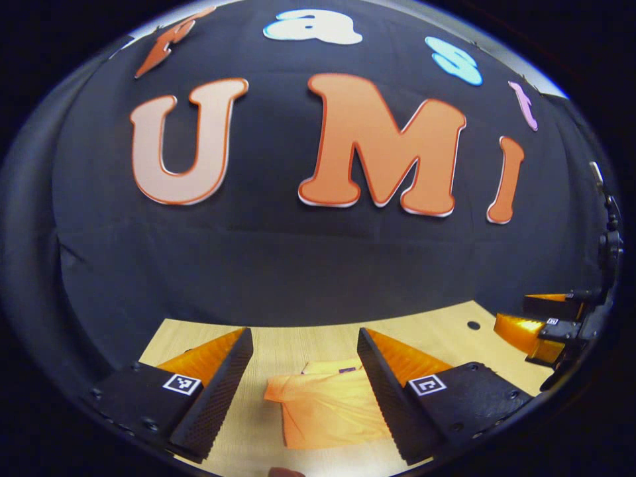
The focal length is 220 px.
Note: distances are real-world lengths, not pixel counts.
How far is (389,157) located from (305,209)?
212 mm

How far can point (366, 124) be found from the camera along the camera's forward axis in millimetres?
351

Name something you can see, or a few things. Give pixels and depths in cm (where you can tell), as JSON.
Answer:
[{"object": "shirt", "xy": [325, 407]}, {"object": "pale wood-grain bench", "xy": [278, 344], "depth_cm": 48.9}]

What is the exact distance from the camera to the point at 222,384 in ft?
0.242

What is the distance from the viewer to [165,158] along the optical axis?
1.076ft

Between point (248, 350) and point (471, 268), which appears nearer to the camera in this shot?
point (248, 350)

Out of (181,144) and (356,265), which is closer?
(181,144)

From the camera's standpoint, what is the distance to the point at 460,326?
524 millimetres

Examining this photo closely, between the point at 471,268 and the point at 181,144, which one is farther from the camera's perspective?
the point at 471,268

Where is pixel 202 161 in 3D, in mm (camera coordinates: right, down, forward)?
(-223, -172, 345)

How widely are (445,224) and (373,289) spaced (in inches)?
10.86

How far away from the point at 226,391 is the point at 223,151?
409mm

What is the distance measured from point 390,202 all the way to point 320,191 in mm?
157

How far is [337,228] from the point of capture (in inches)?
17.47

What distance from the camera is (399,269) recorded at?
0.518 m

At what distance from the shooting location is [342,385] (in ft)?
1.148

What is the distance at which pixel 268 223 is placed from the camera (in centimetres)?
41.7

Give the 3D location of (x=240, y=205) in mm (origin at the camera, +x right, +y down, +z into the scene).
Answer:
(-151, -74, 393)
